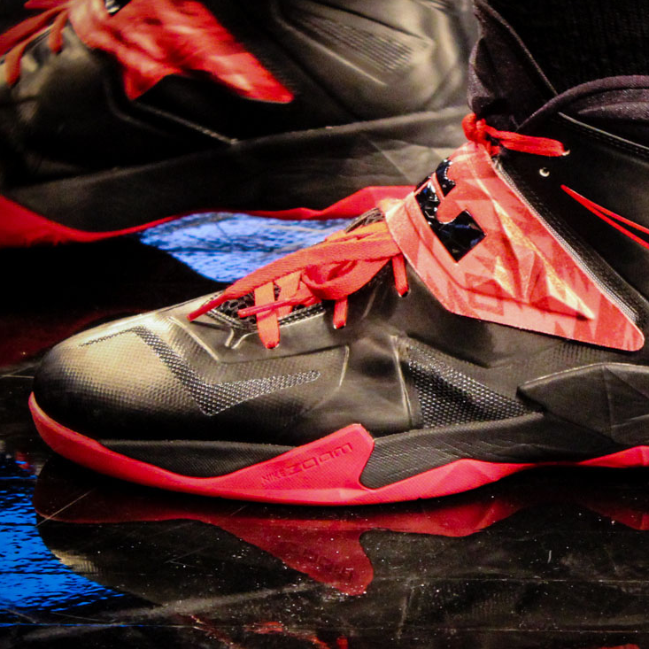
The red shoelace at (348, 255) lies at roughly 70cm from the camera.
